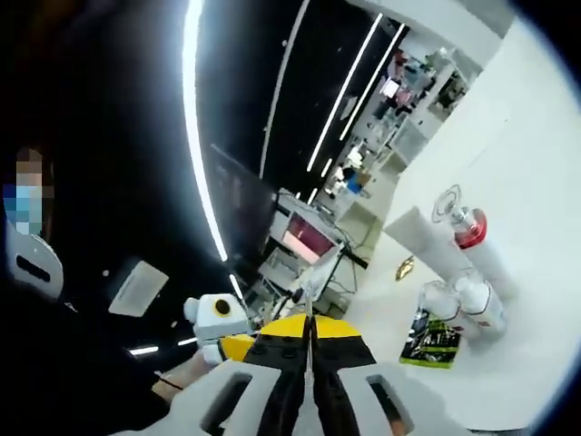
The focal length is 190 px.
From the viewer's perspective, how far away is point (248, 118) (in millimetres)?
2603

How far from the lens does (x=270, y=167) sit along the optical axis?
4241 millimetres

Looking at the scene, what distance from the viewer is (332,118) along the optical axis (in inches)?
178.41

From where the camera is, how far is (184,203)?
2.49 metres

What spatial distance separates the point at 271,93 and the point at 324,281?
307.0cm

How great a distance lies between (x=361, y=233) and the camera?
3.79 metres

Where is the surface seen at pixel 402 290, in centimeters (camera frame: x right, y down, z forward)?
(23.7, 14.9, 39.3)

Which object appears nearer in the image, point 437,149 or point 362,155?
point 437,149

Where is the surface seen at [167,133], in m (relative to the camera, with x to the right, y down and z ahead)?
(-1.509, -1.056, 1.563)

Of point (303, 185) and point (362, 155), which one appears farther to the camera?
point (303, 185)

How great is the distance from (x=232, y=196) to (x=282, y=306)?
105.1 centimetres

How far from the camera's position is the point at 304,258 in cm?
103.0

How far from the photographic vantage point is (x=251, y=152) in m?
3.31

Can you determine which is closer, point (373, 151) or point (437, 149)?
point (437, 149)

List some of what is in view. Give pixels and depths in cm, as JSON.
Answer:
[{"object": "white tube", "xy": [419, 234], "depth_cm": 17.0}, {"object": "red-collared bottle", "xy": [467, 227], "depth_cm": 12.8}]

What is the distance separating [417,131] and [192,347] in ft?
22.22

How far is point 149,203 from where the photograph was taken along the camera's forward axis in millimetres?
1898

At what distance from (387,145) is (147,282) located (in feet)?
13.94
